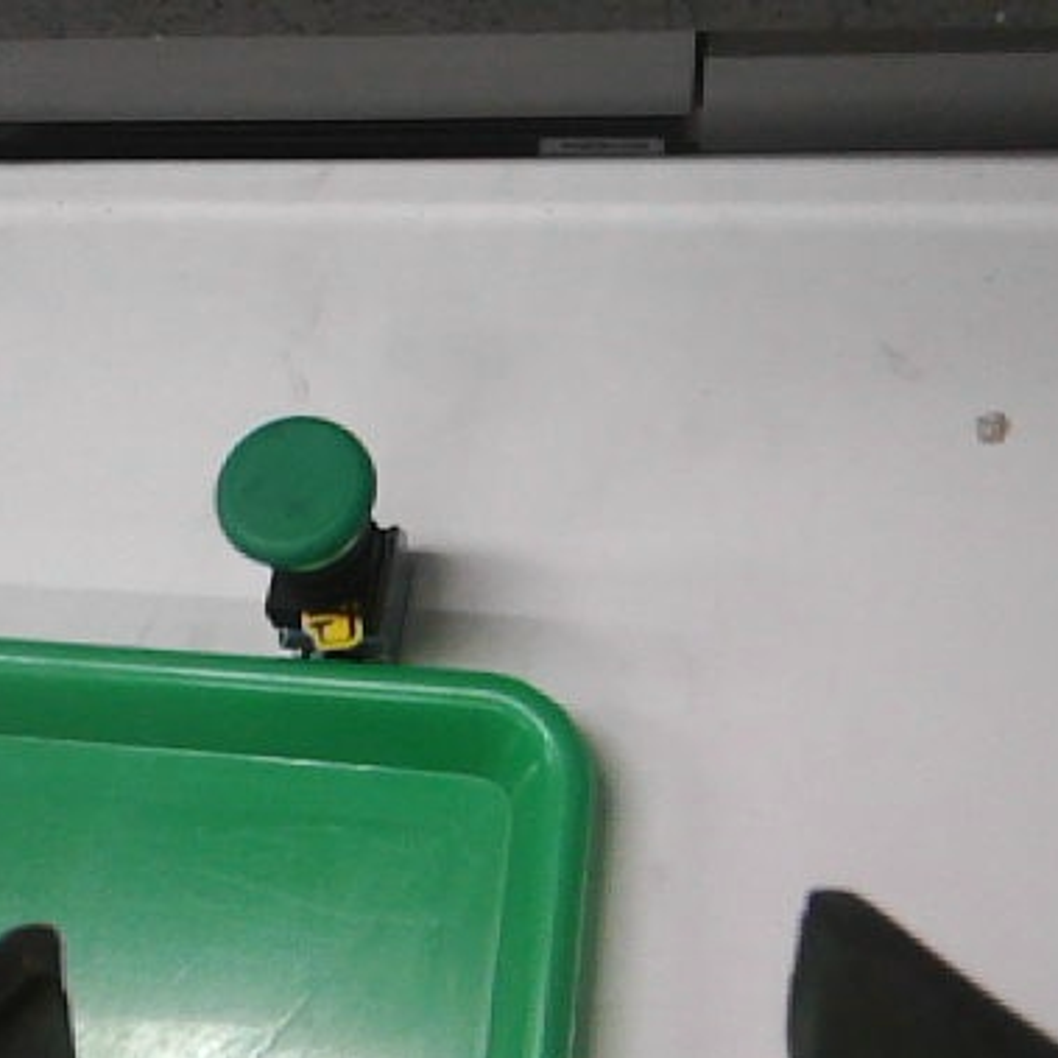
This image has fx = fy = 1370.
Edge to edge, how wide is the green button?
a) 4 cm
b) 5 cm
a

